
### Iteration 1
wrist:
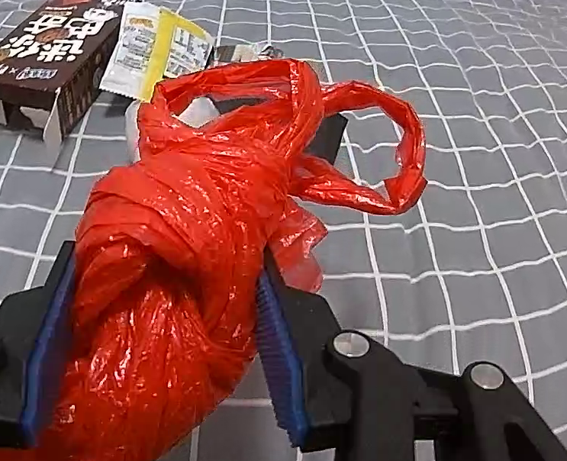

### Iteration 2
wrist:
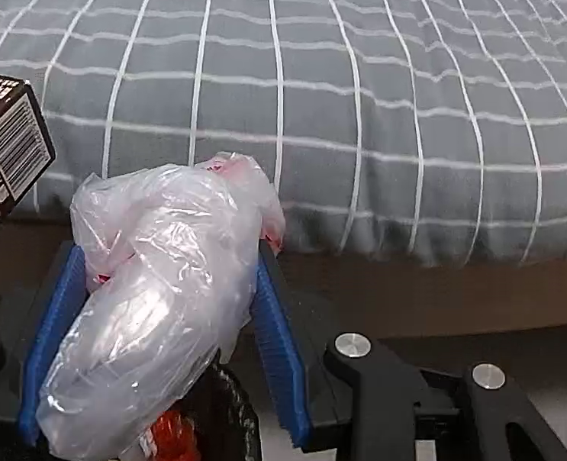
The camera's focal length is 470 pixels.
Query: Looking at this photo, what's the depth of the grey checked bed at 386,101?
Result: The grey checked bed at 386,101 appears at a camera distance of 288 mm.
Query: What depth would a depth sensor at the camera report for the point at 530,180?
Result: The estimated depth of the point at 530,180 from the camera is 294 mm.
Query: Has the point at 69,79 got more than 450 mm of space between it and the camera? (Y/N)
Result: N
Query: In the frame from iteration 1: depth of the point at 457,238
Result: From where the picture was taken, the point at 457,238 is about 304 mm away.
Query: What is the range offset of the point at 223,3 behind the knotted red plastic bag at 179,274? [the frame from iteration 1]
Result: Compared with the knotted red plastic bag at 179,274, the point at 223,3 is farther from the lens by 383 mm.
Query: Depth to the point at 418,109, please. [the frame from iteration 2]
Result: The camera's distance to the point at 418,109 comes out to 293 mm.
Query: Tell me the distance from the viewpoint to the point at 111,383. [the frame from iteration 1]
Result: The range from the camera to the point at 111,383 is 91 mm.
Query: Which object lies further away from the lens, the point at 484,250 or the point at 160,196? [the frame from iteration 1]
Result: Out of the point at 484,250 and the point at 160,196, the one further from the camera is the point at 484,250.
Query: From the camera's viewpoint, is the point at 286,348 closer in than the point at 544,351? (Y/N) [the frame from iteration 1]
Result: Y
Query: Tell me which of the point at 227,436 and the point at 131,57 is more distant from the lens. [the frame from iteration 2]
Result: Of the point at 227,436 and the point at 131,57, the one sitting further away is the point at 227,436.
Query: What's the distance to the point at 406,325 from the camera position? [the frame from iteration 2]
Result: The camera's distance to the point at 406,325 comes out to 468 mm.
